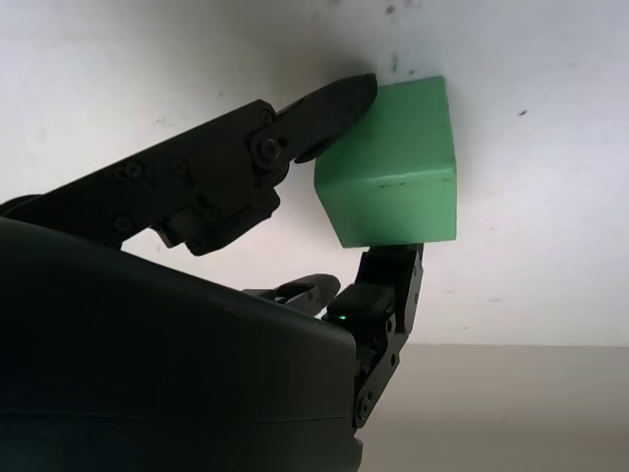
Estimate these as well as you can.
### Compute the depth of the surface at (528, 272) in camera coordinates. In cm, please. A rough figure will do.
30 cm

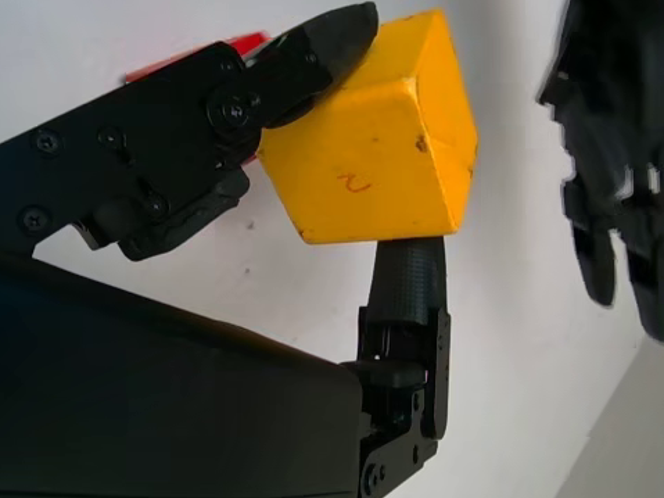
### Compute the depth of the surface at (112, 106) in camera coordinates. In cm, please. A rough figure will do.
8 cm

